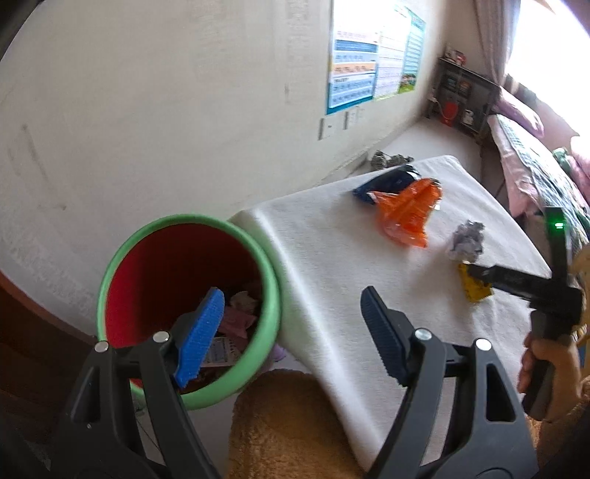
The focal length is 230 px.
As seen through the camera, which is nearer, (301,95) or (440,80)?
(301,95)

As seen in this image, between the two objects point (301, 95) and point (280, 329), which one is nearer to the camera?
point (280, 329)

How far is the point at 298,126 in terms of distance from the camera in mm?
656

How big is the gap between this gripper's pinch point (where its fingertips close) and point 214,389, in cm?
11.7

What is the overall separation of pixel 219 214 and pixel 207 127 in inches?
10.06

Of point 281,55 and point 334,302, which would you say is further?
point 281,55

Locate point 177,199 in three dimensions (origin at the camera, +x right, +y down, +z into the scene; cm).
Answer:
(-27.0, -7.7, 47.4)

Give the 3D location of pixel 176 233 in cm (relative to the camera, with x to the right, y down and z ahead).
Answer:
(-16.8, 0.2, 29.5)

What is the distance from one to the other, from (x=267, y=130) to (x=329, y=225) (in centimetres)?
38.4

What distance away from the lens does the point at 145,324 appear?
0.29 m

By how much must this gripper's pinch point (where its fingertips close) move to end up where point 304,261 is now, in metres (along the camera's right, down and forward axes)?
(0.013, 0.002, 0.153)

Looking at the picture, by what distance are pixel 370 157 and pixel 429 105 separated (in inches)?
57.04

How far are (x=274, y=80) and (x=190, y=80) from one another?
0.755ft

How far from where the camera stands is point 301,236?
1.016ft

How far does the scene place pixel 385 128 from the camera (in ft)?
4.04

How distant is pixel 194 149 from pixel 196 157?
0.02 meters

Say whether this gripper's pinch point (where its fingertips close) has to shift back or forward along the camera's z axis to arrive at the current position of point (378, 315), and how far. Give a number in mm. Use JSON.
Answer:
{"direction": "back", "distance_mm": 43}

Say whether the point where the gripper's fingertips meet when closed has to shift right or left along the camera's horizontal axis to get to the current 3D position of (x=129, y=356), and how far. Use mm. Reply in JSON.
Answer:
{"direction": "left", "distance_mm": 60}

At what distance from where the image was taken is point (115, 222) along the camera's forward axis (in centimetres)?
36.7

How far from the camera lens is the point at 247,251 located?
26.7 centimetres

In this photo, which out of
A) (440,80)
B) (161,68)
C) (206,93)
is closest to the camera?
(161,68)

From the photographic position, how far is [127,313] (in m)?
0.25

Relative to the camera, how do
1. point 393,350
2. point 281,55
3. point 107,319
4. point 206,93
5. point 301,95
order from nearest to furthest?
1. point 393,350
2. point 107,319
3. point 206,93
4. point 281,55
5. point 301,95

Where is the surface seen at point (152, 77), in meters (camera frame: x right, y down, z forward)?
(-0.248, -0.271, 0.269)

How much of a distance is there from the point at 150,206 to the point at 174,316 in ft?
0.78

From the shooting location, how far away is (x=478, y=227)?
0.790 feet

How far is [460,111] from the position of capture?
1704 mm
